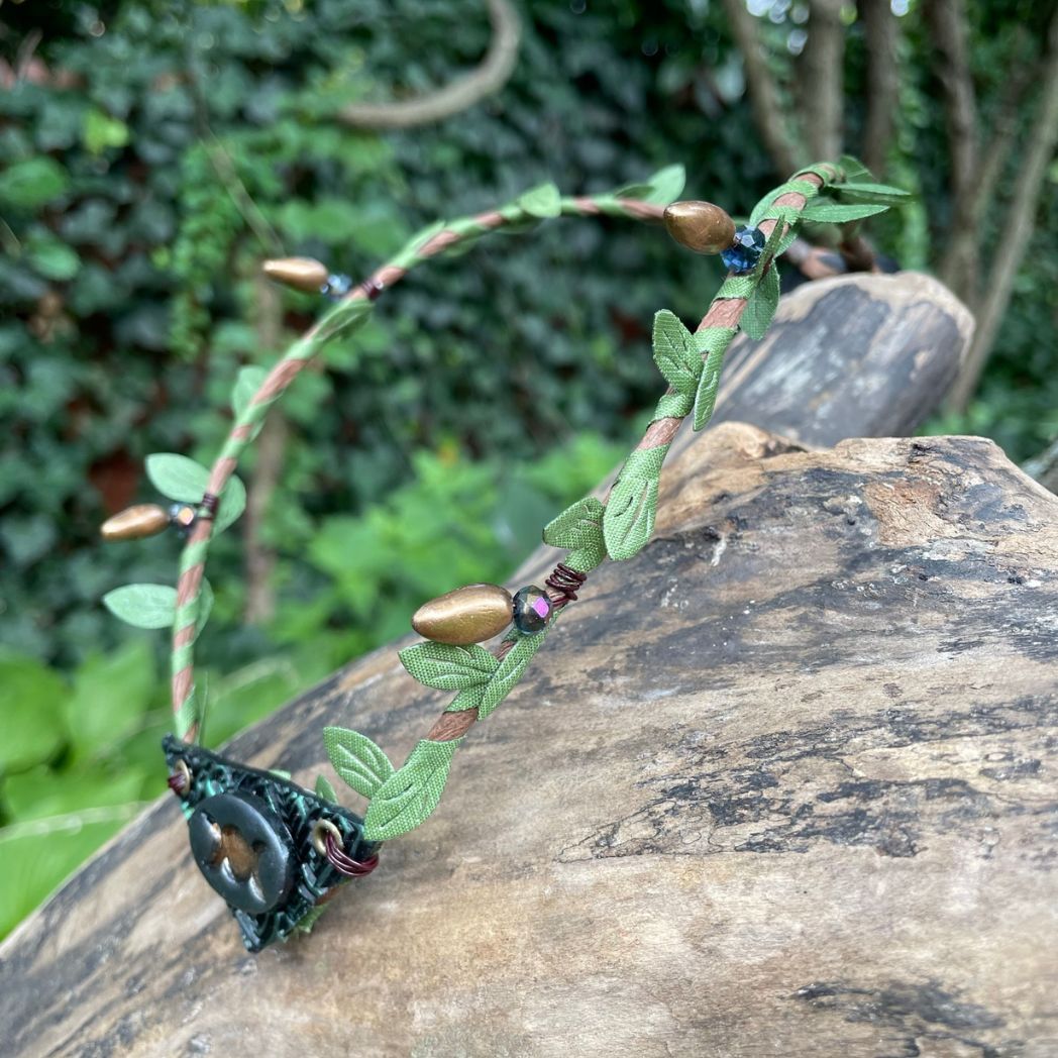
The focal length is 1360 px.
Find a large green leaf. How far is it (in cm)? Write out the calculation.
Pixel: (410, 791)
Opposite edges: (371, 840), (459, 739)
Span in the image = √((459 − 371)² + (840 − 739)²) = 134 px
Real span ≈ 2.2 cm
Distance = focal length × real span / span in the image = 1360 × 2.2 / 134 = 22.3 cm
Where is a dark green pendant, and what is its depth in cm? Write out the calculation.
Pixel: (259, 839)
Opposite edges: (167, 735), (316, 903)
Span in the image = √((316 − 167)² + (903 − 735)²) = 225 px
Real span ≈ 3.9 cm
Distance = focal length × real span / span in the image = 1360 × 3.9 / 225 = 23.6 cm
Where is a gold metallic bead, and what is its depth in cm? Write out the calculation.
Pixel: (464, 615)
Opposite edges: (412, 626), (513, 604)
Span in the image = √((513 − 412)² + (626 − 604)²) = 103 px
Real span ≈ 1.7 cm
Distance = focal length × real span / span in the image = 1360 × 1.7 / 103 = 22.4 cm
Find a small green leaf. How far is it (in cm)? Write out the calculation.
Pixel: (633, 504)
Opposite edges: (616, 560), (649, 448)
Span in the image = √((649 − 616)² + (560 − 448)²) = 117 px
Real span ≈ 1.9 cm
Distance = focal length × real span / span in the image = 1360 × 1.9 / 117 = 22.1 cm
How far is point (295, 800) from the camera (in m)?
0.233
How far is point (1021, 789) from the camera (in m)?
0.201
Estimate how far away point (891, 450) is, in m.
0.262
